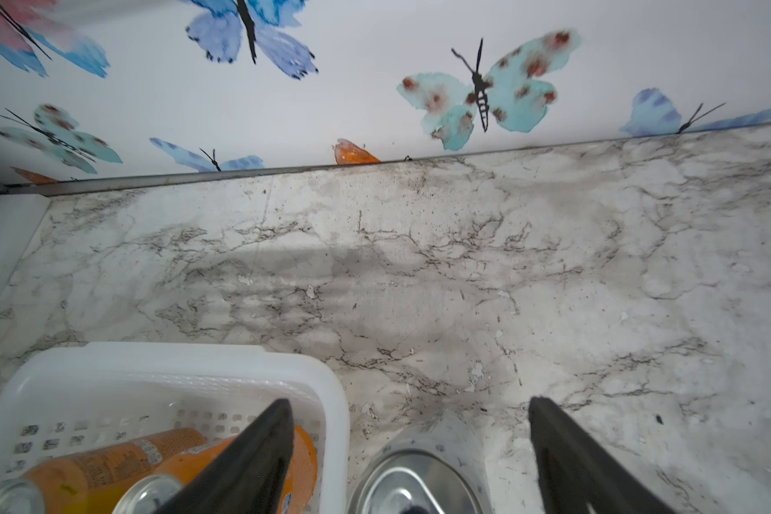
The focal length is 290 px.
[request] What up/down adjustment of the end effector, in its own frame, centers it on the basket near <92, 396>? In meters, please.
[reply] 0.110 m down
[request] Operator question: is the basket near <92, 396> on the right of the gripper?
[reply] no
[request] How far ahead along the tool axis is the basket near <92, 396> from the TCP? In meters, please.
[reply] 0.094 m
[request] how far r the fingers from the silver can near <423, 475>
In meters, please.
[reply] 0.032 m
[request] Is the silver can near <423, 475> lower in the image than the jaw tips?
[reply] yes
